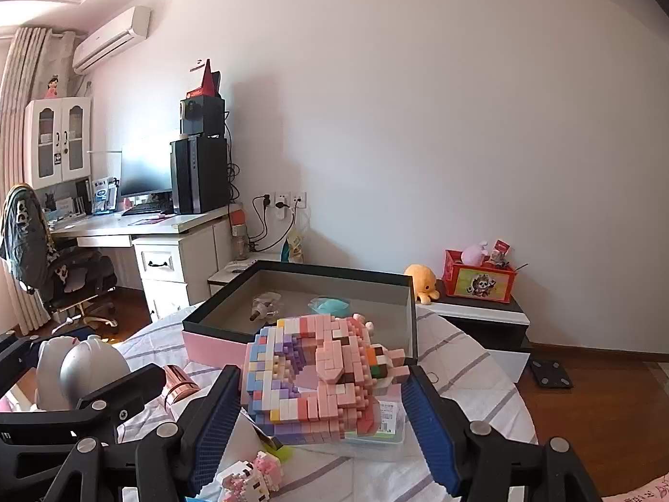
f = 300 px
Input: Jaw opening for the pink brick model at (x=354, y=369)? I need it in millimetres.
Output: ~64 millimetres
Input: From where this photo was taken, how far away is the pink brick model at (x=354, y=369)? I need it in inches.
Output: ~4.2 inches
